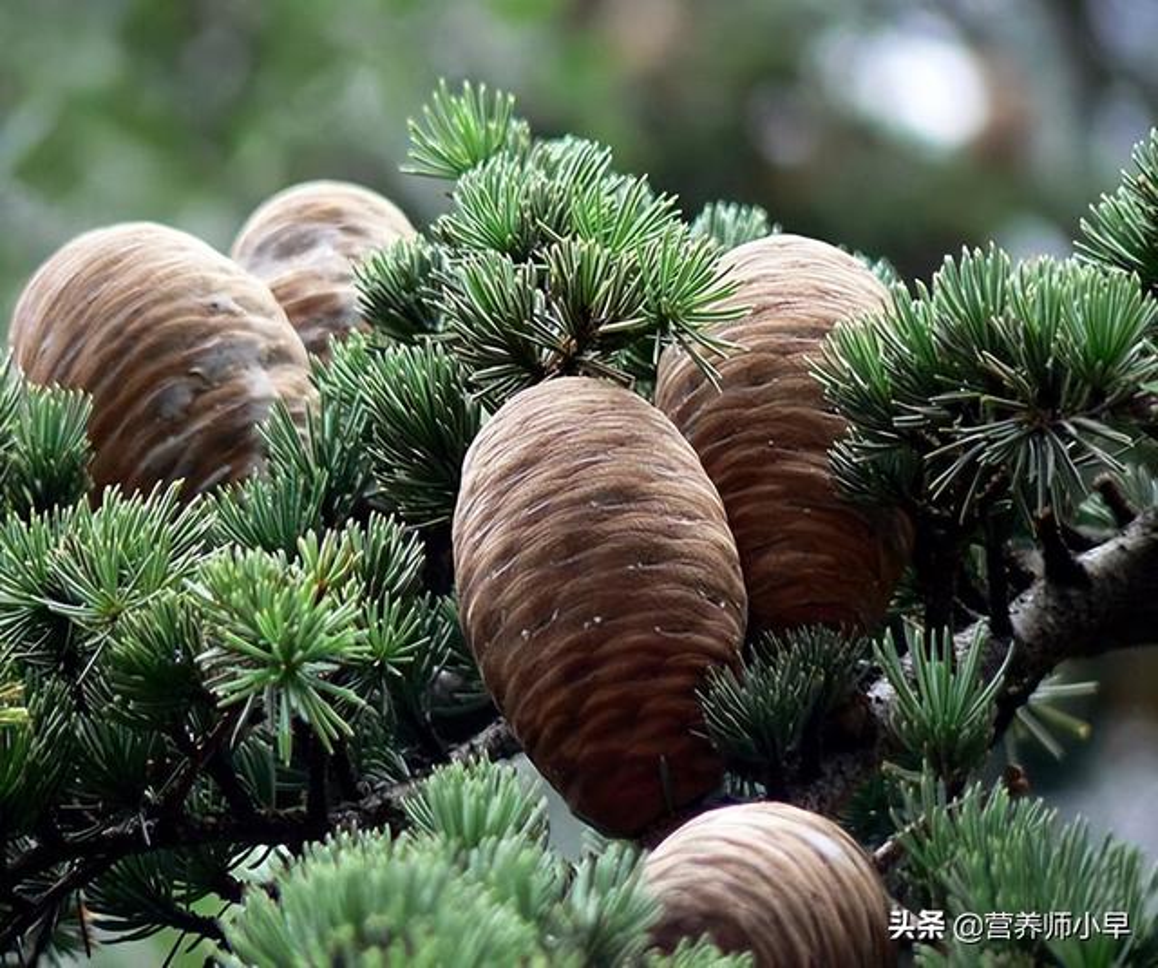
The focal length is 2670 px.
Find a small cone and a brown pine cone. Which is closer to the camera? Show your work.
Small cone: at (317, 252), depth: about 63.0 cm
Brown pine cone: at (599, 594), depth: about 47.8 cm
Comparison: 47.8 < 63.0
Answer: brown pine cone
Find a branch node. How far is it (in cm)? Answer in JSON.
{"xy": [1057, 552], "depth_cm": 52.6}
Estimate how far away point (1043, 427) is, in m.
0.48
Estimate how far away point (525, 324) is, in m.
0.52
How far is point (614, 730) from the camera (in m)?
0.48
